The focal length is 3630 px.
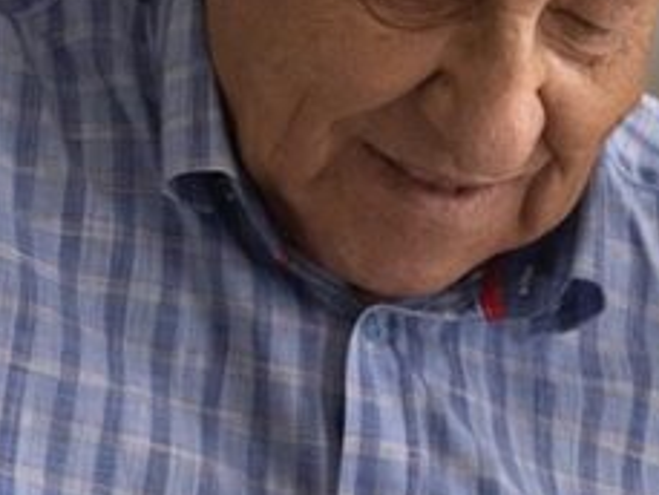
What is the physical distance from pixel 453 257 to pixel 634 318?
0.13 metres

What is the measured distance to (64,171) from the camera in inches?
67.2

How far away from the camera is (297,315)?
1.71 m

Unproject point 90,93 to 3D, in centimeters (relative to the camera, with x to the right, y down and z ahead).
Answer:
(-11, -7, 173)

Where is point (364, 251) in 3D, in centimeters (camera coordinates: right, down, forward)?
(2, 0, 169)

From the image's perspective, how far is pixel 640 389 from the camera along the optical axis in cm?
176

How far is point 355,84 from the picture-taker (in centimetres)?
165

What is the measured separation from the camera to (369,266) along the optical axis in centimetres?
170

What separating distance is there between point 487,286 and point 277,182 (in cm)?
12

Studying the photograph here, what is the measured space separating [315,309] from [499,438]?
108mm

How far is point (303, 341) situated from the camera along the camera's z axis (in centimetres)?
171

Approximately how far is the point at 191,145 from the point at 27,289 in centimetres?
10

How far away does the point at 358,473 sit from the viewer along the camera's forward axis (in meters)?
1.69

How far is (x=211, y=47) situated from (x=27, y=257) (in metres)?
0.14

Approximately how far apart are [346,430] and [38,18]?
25 centimetres

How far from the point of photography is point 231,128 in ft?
5.66

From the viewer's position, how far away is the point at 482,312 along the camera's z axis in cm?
175

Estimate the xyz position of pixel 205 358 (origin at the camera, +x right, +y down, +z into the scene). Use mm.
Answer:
(-57, 52, 1698)
